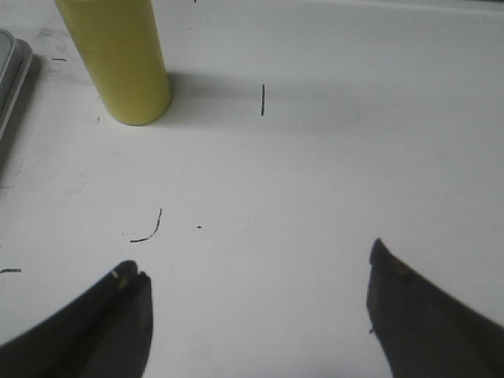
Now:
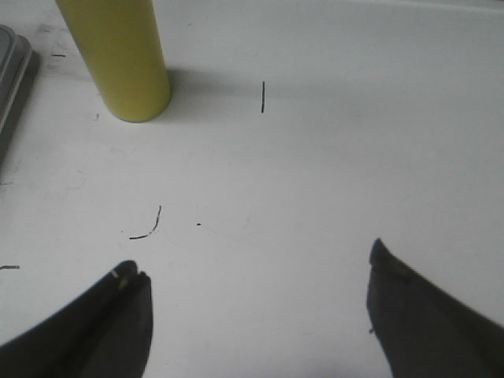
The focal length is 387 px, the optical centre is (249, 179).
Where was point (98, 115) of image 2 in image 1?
[98, 118]
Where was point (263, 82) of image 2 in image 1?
[263, 85]
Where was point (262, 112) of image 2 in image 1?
[262, 115]
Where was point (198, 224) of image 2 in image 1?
[199, 226]
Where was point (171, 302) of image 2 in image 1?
[172, 304]
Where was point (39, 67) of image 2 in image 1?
[40, 71]
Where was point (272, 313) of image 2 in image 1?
[273, 315]
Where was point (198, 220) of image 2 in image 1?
[198, 223]
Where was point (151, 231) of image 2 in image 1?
[152, 234]
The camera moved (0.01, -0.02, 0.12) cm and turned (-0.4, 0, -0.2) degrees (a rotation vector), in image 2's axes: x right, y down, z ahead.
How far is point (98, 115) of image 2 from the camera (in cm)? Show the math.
In image 1: (98, 118)
Lens distortion: small
Without the rotation = (98, 118) rotated by (0.4, 0, 0.2) degrees = (98, 115)
Disparity in x = 98 - 98 = 0 px, too small to triangulate
Depth by eye ≈ 36.7 cm
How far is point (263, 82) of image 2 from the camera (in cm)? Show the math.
In image 1: (263, 85)
Lens distortion: small
Without the rotation = (263, 85) rotated by (0.4, 0, 0.2) degrees = (263, 82)
Disparity in x = 263 - 263 = 0 px, too small to triangulate
Depth by eye ≈ 39.5 cm
